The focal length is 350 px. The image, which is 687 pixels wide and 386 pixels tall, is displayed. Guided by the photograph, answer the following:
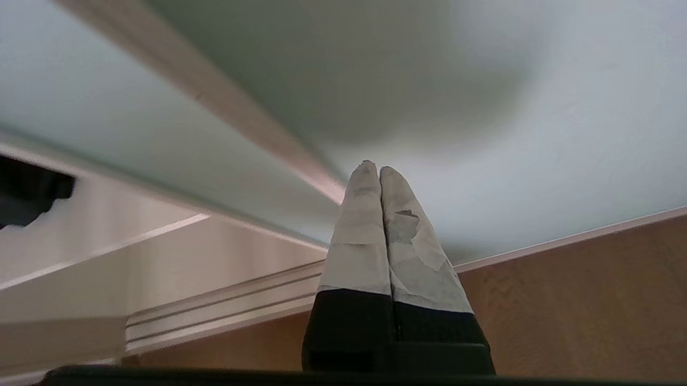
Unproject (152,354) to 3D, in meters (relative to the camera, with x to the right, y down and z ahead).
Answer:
(-0.502, 0.414, 0.896)

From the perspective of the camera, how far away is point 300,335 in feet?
2.69

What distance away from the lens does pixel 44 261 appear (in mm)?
482

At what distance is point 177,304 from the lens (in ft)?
2.98

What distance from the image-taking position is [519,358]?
70.2 centimetres

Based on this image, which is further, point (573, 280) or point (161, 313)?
point (161, 313)

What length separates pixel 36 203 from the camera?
466mm

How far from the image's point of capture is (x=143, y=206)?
45.4 cm

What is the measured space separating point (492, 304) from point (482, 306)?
0.02m

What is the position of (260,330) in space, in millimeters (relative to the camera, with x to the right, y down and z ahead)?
(-206, 327, 834)

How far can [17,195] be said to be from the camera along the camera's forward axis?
1.444ft

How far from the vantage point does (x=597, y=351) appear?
2.197 feet

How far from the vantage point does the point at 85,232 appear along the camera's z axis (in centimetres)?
47.4

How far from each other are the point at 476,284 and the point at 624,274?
286mm

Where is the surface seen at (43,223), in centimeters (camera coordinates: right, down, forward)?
(-44.1, 4.2, 50.4)

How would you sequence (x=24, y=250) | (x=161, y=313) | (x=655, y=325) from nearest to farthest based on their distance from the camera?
(x=24, y=250) < (x=655, y=325) < (x=161, y=313)

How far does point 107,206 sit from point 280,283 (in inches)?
17.61

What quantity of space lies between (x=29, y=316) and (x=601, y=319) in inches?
45.72

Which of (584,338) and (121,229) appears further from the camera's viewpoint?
(584,338)

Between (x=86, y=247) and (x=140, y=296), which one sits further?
(x=140, y=296)

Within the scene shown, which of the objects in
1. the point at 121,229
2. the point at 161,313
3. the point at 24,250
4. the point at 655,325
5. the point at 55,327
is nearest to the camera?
the point at 121,229

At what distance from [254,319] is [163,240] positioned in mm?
367

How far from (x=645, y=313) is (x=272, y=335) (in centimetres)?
77.7
